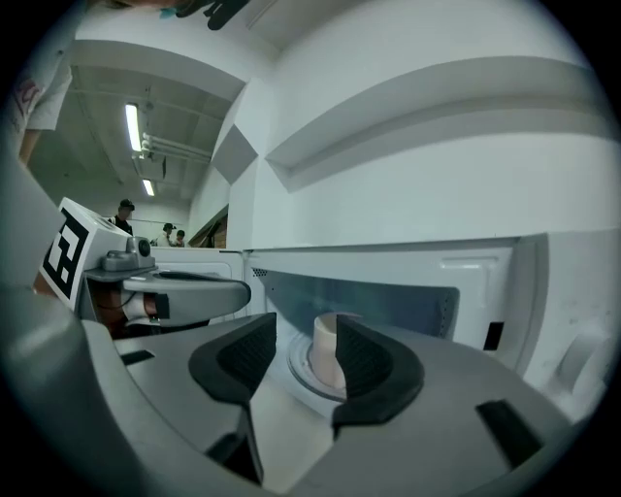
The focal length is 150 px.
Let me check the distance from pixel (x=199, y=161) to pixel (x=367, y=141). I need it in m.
3.083 m.
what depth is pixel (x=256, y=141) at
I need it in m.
0.604 m.
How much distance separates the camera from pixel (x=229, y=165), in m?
0.748 m.
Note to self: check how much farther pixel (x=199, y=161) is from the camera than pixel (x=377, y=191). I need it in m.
1.714 m.
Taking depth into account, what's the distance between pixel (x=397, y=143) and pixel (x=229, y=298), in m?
0.584 m.
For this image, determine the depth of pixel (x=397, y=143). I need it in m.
0.383 m.
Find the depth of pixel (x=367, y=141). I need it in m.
0.455 m.
